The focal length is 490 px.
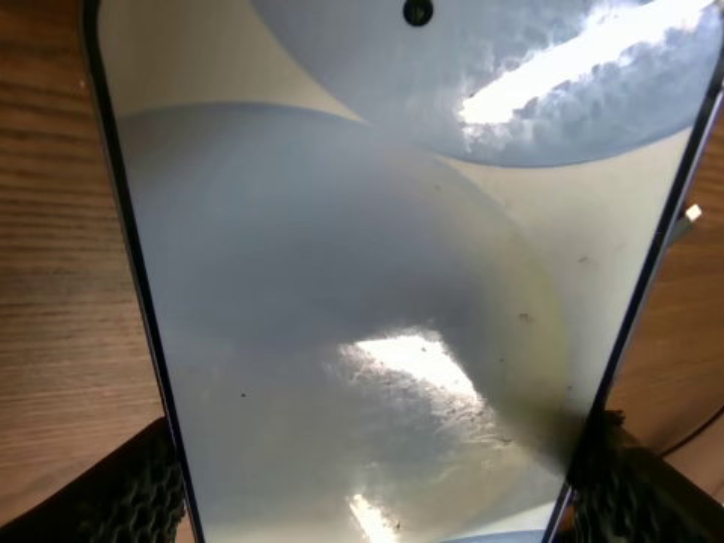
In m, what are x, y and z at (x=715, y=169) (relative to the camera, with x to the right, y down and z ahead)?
(0.185, -0.053, 0.254)

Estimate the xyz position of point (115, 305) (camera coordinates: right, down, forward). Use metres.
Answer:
(-0.085, 0.012, 0.169)

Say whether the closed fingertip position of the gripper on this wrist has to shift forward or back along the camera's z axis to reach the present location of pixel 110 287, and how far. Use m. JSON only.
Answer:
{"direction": "forward", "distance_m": 0.069}

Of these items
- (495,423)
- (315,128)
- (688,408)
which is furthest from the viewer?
(688,408)

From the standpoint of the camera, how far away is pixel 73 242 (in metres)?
0.15

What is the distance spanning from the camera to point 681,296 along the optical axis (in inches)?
12.10

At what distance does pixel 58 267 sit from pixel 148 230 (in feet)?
0.36

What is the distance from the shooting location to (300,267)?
0.236 ft

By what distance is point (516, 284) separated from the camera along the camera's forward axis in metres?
0.07

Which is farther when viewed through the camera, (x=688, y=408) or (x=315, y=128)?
(x=688, y=408)

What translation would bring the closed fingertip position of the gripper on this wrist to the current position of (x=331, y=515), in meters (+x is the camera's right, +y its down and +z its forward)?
(-0.005, 0.014, 0.000)

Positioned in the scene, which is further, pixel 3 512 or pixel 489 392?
pixel 3 512

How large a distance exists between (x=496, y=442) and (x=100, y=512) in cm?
6.3

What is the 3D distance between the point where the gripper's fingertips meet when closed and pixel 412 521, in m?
0.02

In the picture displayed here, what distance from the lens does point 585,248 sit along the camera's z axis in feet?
0.23

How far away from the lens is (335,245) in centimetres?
7.0

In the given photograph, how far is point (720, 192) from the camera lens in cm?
26.5

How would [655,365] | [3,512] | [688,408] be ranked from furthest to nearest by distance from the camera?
[688,408] → [655,365] → [3,512]

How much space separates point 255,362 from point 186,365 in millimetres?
11

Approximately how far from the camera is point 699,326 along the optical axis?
33.9 cm

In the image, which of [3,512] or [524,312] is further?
[3,512]

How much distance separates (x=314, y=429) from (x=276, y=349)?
1.8cm

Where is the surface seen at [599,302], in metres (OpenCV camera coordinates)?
(0.036, 0.005, 0.074)

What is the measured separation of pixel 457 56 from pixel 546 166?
19mm

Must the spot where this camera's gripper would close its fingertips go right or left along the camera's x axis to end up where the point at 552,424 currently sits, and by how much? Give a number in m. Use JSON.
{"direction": "right", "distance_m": 0.034}

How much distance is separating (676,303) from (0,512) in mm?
373

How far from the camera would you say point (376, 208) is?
0.223 feet
